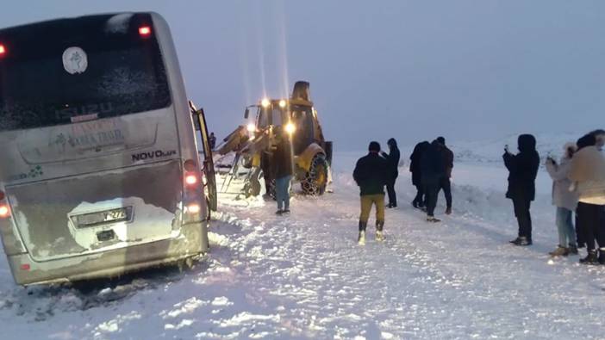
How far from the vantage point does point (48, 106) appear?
5.59m

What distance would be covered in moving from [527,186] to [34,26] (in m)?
7.79

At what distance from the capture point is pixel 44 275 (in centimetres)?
571

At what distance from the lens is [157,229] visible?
5.97 metres

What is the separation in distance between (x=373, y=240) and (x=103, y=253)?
4.90 m

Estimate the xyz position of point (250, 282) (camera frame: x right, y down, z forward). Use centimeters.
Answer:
(-64, 140, 616)

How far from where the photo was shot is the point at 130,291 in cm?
614

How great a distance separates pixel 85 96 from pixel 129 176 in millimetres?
1025

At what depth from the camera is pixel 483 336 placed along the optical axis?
15.3 ft

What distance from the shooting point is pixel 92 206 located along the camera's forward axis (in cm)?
576

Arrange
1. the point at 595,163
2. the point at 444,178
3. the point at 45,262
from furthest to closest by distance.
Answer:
the point at 444,178 > the point at 595,163 > the point at 45,262

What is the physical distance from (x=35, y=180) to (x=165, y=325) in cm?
231

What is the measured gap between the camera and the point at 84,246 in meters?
5.77

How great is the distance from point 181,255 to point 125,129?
165 cm

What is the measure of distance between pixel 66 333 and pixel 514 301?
4.80m

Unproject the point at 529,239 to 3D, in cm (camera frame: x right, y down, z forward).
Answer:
(402, 123, 881)

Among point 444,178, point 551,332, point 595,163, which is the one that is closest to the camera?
point 551,332

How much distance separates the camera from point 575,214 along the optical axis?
26.1ft

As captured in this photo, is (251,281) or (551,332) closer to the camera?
(551,332)

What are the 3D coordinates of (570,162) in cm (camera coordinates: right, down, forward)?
(394, -11, 733)

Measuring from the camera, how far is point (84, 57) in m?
5.71

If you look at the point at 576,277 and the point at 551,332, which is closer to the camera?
the point at 551,332
